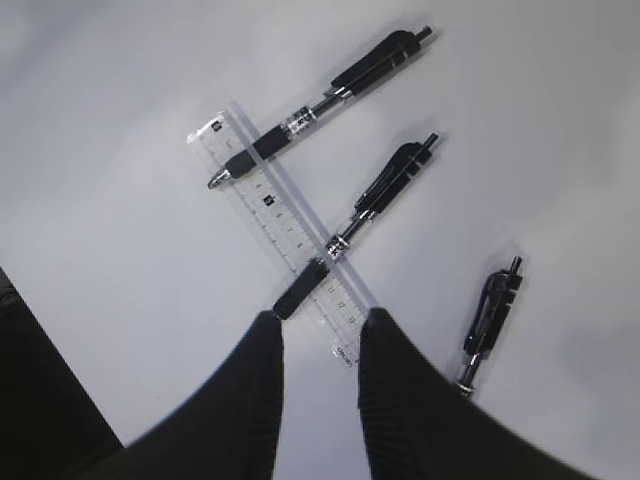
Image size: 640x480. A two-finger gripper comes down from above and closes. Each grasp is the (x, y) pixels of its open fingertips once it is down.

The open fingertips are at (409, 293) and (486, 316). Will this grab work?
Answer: No

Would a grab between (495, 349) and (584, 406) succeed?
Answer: No

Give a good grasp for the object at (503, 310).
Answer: [[444, 291], [536, 340]]

